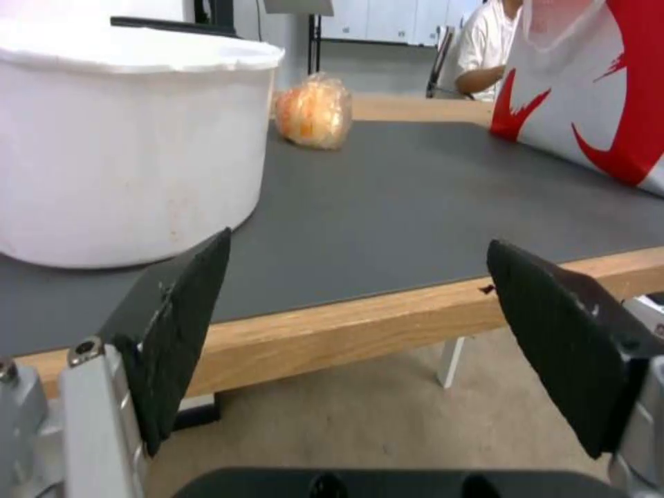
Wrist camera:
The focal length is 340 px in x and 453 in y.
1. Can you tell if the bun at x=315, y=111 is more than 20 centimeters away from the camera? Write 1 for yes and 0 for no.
1
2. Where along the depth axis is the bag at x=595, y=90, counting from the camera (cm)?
In this image, the depth of the bag at x=595, y=90 is roughly 42.5 centimeters.
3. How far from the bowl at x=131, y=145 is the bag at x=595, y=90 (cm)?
A string stretched from the bag at x=595, y=90 to the bowl at x=131, y=145 would measure 51.8 centimeters.
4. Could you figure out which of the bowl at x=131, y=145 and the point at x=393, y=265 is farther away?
Between the bowl at x=131, y=145 and the point at x=393, y=265, the one lying at greater depth is the point at x=393, y=265.
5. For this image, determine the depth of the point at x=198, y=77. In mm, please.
The point at x=198, y=77 lies at roughly 190 millimeters from the camera.
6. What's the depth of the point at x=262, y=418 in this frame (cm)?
From the viewpoint of this photo, the point at x=262, y=418 is 109.0 centimeters away.
